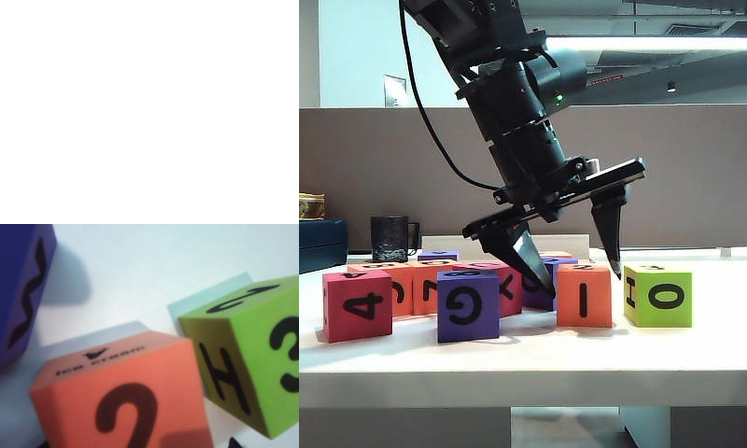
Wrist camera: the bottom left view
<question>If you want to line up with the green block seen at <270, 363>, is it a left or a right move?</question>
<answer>right</answer>
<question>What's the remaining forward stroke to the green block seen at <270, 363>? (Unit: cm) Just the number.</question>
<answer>1.6</answer>
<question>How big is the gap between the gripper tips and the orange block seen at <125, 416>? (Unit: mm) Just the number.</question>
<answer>21</answer>
